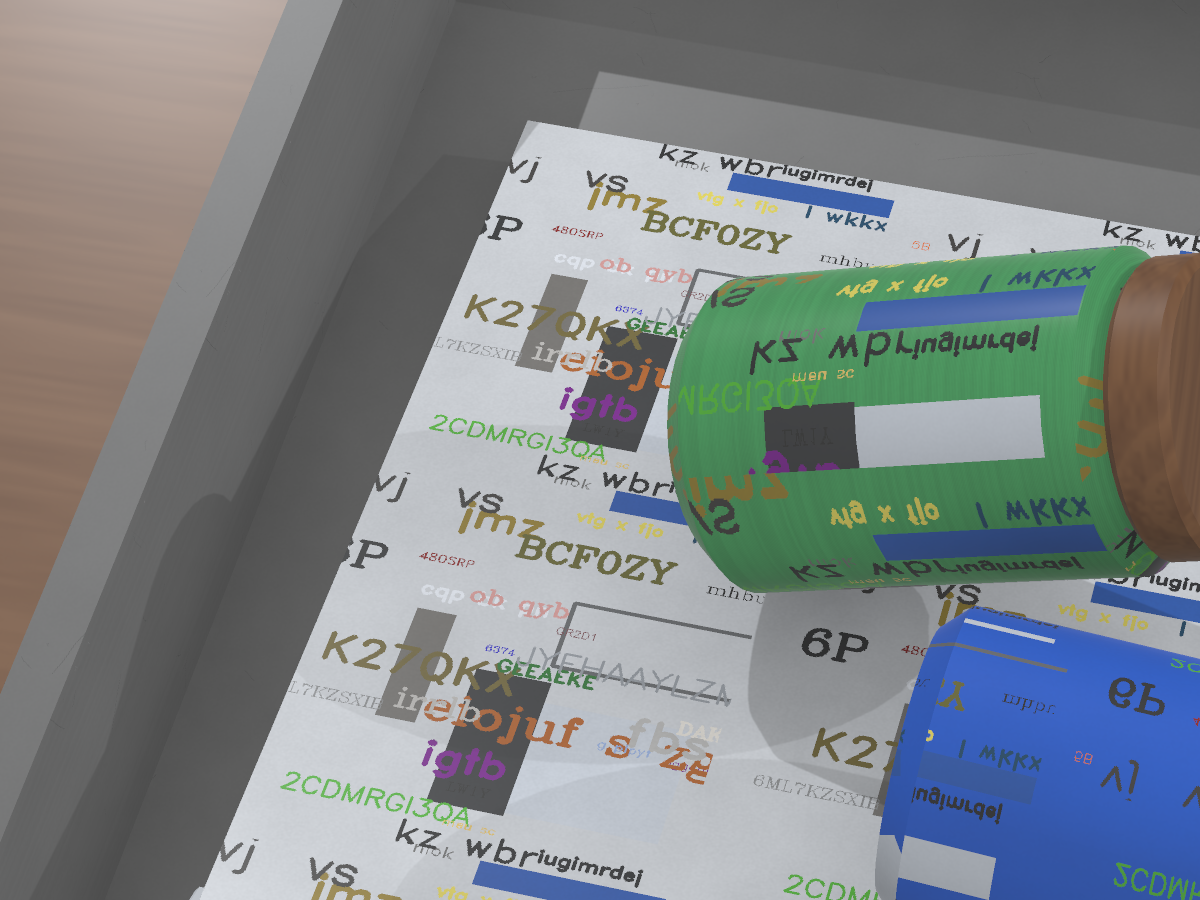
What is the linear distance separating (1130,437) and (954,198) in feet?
0.639

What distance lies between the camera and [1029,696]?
877 mm

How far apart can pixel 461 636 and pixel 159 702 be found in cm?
8.7

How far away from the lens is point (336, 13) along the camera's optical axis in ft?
3.456

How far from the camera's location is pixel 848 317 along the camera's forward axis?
3.074 ft

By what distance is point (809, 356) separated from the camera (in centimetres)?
93.6

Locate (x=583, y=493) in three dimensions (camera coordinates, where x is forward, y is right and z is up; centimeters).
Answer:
(101.3, -0.4, -1.0)

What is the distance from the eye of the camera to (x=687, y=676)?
97.3 centimetres

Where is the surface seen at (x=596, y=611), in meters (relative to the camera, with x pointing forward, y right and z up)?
(0.987, -0.001, -0.037)

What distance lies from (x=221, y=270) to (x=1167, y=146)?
24.8 cm

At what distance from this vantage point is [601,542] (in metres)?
1.002

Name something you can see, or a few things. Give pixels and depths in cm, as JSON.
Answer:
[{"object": "jar", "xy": [944, 422], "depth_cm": 91.6}]

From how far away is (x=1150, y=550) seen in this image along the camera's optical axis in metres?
0.923

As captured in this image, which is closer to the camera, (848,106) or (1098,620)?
(1098,620)

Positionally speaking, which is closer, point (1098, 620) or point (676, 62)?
point (1098, 620)

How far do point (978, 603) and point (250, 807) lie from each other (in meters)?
0.175

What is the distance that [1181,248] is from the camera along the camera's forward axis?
106.9 centimetres
